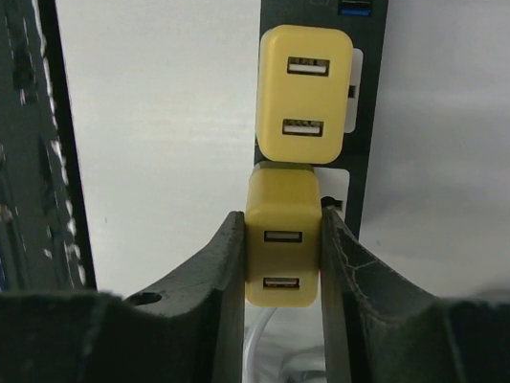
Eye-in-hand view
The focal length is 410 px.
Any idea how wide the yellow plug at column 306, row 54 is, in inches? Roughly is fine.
It measures about 1 inch.
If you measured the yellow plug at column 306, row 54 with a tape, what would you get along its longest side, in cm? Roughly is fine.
4 centimetres, roughly.
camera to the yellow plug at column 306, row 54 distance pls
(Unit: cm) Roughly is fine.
I'd estimate 12 centimetres.
